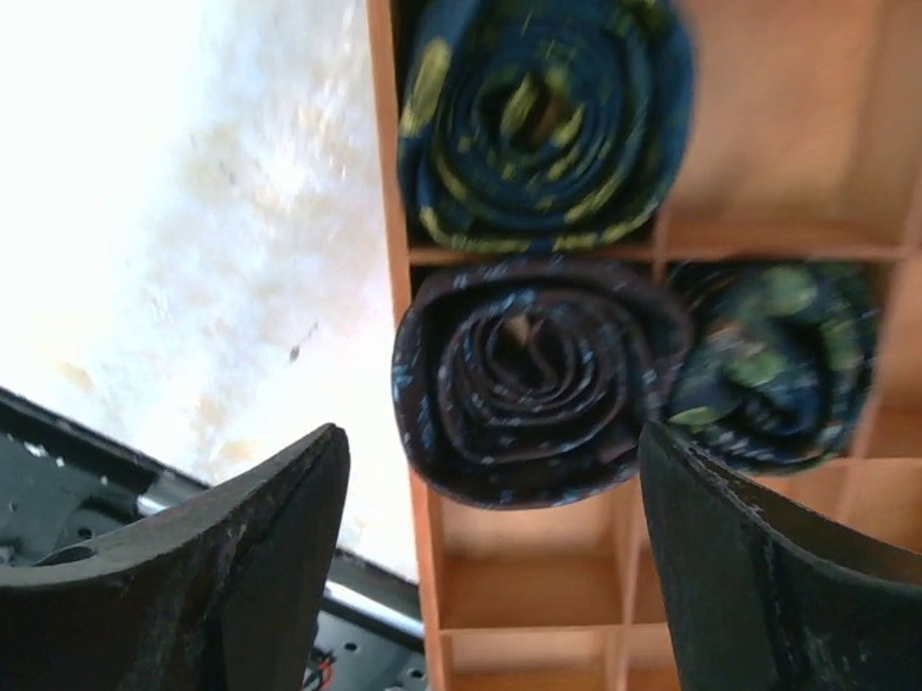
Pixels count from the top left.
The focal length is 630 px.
Question: What's the distance from my viewpoint to the wooden tray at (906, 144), in cm? Round it.
Answer: 20 centimetres

Question: Where does the wooden tray sit, left or right, with respect to the gripper?
Answer: Right

